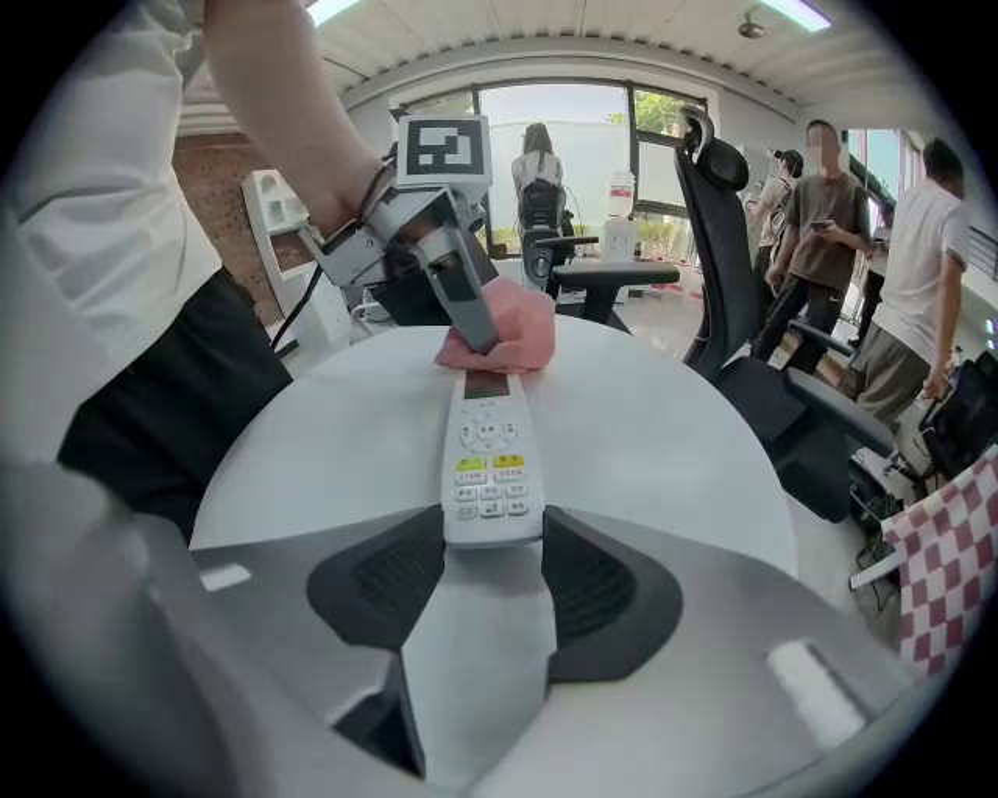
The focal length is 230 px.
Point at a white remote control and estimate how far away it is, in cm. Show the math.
Pixel: (491, 454)
Endpoints: (443, 461), (537, 461)
Span in pixels = 537 - 443 = 94 px
Physical span ≈ 5.1 cm
Distance from the camera = focal length · physical span / span in pixels = 230 · 5.1 / 94 = 12.5 cm
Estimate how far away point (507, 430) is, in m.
0.135
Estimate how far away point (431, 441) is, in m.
0.168
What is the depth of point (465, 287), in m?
0.164
